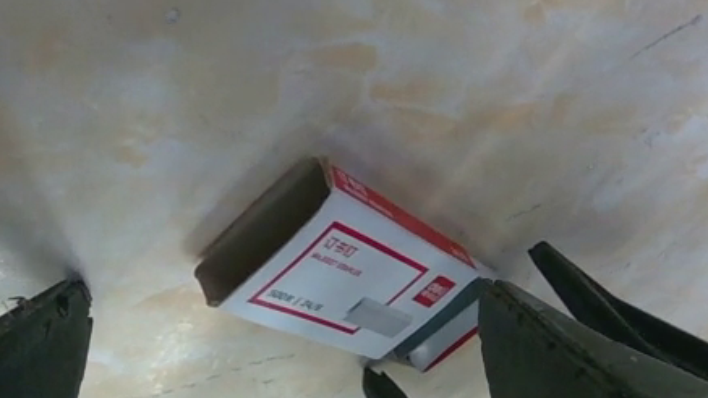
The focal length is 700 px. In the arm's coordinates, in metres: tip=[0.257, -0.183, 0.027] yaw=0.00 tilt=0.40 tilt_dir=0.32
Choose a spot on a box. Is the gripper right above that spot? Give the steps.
Box: pixel (336, 277)
Going straight down, the gripper lands at: (276, 286)
Error right in the image ≈ 0.015 m
Error up in the image ≈ -0.005 m
Image right, in the arm's axes = (cos(yaw), sin(yaw)) = (cos(0.00), sin(0.00)) = (1.000, 0.000)
Image up, in the arm's axes = (-sin(yaw), cos(yaw)) = (0.000, 1.000)
Move = error right × image right + error up × image up = 0.015 × (1.000, 0.000) + (-0.005) × (0.000, 1.000) = (0.015, -0.005) m
New position = tip + move = (0.257, -0.183) + (0.015, -0.005) = (0.272, -0.188) m
Distance to move = √(0.015² + (-0.005)²) = 0.016 m
Lined up (within 0.02 m)? 0.016 < 0.02, so yes
